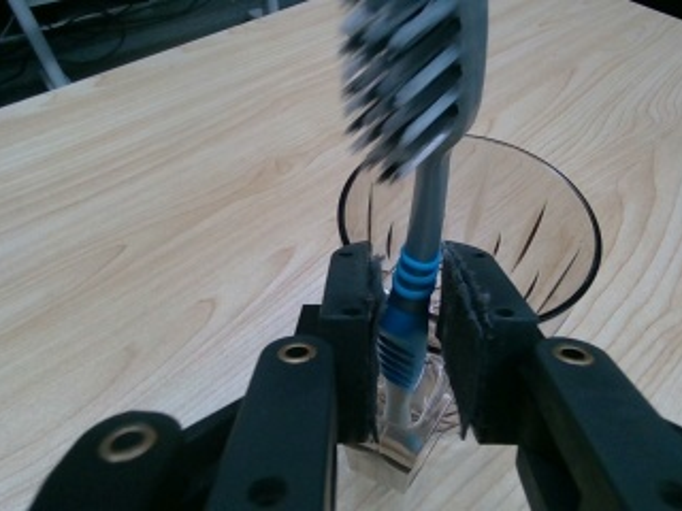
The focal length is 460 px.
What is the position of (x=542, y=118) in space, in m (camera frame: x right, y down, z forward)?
(0.148, -0.101, 0.332)

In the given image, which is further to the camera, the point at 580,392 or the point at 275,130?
the point at 275,130

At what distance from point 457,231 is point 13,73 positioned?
1.819m

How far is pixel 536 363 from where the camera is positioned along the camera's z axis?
7.0cm

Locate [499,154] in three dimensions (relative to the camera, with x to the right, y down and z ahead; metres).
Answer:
(0.055, -0.035, 0.159)

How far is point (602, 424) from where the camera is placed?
0.056 metres

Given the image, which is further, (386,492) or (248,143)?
(248,143)

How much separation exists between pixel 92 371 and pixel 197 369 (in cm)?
4.7

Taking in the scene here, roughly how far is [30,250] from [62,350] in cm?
7.1

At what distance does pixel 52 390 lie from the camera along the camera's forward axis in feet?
0.684

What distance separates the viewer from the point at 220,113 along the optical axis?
1.094 feet

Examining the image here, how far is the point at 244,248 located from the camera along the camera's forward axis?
25.8cm

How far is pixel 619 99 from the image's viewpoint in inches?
13.72

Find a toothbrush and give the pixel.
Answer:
(418, 160)

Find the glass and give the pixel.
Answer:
(538, 226)

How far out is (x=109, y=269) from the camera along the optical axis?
24.9cm

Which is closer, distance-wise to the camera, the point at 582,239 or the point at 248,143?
the point at 582,239

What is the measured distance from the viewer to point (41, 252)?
257mm

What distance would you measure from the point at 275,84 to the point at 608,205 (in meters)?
0.251
